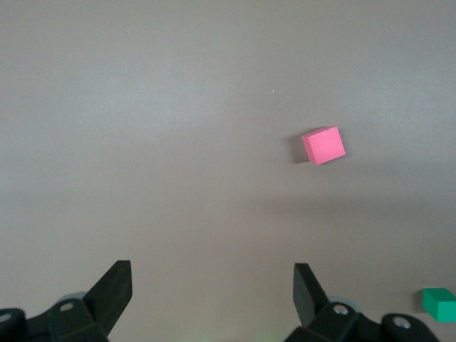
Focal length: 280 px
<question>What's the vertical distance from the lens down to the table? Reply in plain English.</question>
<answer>It's 24 inches up.</answer>
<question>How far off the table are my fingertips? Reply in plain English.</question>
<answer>The tips are 18 inches up.</answer>
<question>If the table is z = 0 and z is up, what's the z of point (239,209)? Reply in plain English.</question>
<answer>Its height is 0 inches.</answer>
